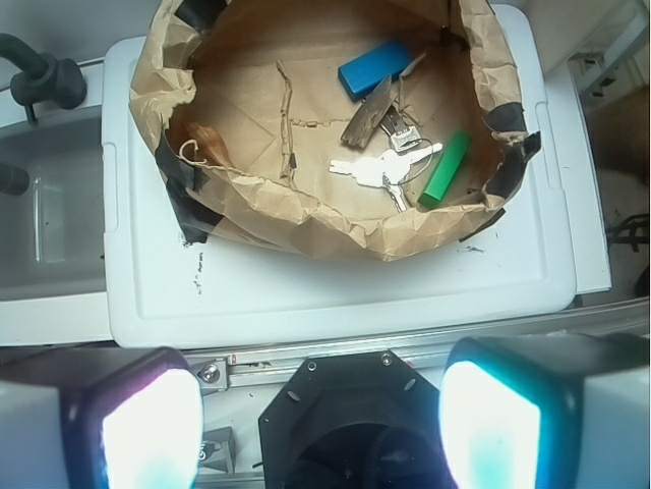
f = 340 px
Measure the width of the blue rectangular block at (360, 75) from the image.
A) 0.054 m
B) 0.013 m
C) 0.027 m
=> C
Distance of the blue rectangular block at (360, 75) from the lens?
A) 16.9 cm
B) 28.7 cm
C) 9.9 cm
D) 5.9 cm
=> B
